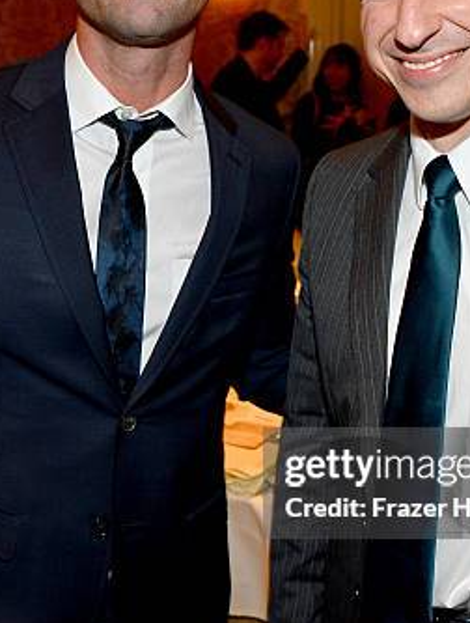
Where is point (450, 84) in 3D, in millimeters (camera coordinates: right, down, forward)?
(260, -274, 1275)

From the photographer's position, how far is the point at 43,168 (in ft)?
4.92

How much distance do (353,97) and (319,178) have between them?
3.82m

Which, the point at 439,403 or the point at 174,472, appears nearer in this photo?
the point at 439,403

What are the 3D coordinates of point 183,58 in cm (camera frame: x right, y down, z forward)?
(-8, -38, 161)

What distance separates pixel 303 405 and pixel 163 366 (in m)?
0.21

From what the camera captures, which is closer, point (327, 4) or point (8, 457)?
point (8, 457)

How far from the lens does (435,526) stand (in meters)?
1.33

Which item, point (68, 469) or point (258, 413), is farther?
point (258, 413)

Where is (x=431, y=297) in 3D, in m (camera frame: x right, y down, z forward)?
(0.24, -0.02, 1.29)

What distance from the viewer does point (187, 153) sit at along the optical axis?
5.39 feet

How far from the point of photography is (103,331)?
1475 millimetres

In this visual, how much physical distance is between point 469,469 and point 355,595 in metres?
0.24

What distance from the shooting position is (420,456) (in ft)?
4.34

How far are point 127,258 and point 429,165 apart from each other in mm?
452

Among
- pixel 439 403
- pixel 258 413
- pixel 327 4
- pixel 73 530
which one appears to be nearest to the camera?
pixel 439 403

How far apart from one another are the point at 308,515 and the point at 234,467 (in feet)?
2.13

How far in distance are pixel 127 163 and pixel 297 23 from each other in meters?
4.41

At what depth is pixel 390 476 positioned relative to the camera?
1358mm

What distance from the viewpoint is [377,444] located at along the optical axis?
137cm

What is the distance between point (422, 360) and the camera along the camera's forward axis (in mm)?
1296

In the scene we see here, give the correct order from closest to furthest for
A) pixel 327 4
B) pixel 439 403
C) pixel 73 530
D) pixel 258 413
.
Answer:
pixel 439 403 → pixel 73 530 → pixel 258 413 → pixel 327 4

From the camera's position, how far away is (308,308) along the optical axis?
1.52 m
